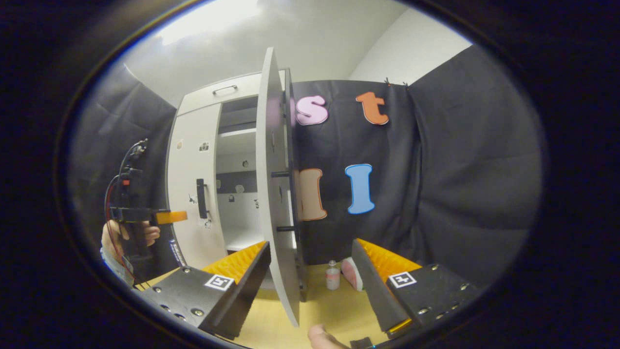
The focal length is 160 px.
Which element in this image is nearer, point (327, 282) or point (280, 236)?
point (280, 236)

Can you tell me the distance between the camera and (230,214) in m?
0.73

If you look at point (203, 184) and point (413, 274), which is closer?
point (413, 274)

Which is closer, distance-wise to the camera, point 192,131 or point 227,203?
point 192,131

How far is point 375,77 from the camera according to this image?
4.046 ft

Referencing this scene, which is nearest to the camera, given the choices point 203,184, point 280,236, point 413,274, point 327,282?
point 413,274

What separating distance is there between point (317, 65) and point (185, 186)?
83.11 inches

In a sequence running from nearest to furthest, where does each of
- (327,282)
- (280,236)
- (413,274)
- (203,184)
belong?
(413,274)
(280,236)
(203,184)
(327,282)

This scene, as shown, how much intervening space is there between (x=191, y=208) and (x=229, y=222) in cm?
32.3

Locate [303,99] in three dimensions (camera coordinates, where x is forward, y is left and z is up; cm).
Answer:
(86.8, 4.2, 52.8)

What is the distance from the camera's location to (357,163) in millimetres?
813

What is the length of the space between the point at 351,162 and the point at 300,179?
0.954ft

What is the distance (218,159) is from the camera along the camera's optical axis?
74.7 centimetres

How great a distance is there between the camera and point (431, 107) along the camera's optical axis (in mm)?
641

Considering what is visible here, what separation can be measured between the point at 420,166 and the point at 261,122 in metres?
0.90

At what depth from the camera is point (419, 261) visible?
0.70 m

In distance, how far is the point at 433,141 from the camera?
664 mm

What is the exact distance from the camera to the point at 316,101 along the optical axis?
857 millimetres

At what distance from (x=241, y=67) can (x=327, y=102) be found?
1235 mm

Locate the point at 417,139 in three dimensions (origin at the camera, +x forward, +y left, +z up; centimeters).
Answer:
(76.0, -65.2, 24.7)

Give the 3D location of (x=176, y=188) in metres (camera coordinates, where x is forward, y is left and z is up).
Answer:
(0.447, 0.529, -0.058)

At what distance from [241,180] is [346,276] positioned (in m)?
0.78

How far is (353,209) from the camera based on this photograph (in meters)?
0.80
